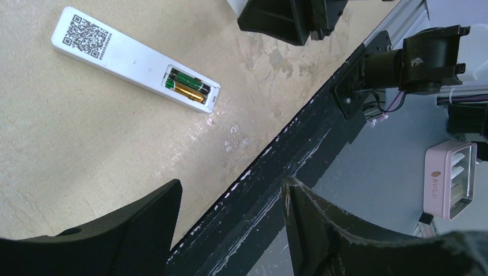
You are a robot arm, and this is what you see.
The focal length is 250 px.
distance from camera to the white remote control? About 20.0 centimeters.
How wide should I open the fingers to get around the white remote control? Somewhere near 3.6 centimeters.
